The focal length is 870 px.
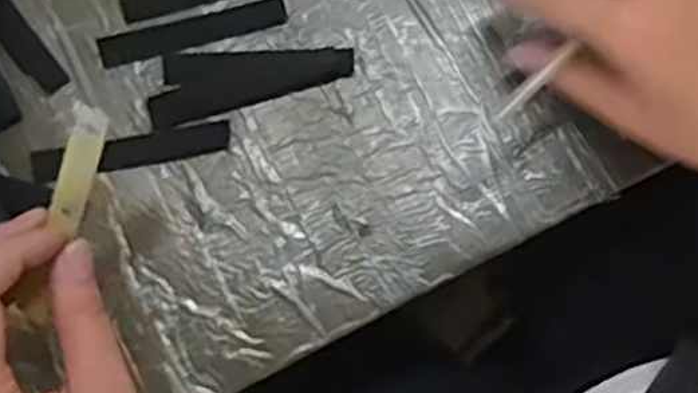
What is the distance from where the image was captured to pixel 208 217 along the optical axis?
0.406m

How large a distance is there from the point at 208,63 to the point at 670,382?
10.34 inches

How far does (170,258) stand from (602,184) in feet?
0.666

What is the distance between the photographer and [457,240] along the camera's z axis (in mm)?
404

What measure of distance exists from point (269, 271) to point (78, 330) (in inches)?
3.89

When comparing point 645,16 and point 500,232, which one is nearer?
point 645,16

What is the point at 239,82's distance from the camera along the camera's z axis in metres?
0.415

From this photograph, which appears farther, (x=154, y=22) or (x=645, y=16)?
(x=154, y=22)

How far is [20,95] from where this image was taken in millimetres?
412

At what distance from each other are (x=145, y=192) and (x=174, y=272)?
0.132 feet

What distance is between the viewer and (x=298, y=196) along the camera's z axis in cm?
40.8

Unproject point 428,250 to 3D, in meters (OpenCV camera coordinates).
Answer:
(0.037, 0.024, 0.404)

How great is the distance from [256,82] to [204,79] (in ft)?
0.083

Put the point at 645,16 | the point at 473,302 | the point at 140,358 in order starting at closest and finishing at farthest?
the point at 645,16 → the point at 140,358 → the point at 473,302

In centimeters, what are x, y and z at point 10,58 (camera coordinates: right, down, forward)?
(-16.3, -6.7, 41.5)

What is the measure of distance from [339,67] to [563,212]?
126mm

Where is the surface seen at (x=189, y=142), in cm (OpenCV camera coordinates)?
(-7.6, -2.6, 41.1)

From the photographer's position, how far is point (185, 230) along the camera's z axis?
40.4cm

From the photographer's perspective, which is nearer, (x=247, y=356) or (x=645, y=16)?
(x=645, y=16)

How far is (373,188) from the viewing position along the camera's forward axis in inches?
16.07

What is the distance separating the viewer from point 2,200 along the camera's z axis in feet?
1.311

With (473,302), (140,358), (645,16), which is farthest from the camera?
(473,302)

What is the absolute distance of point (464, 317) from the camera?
56.2 cm
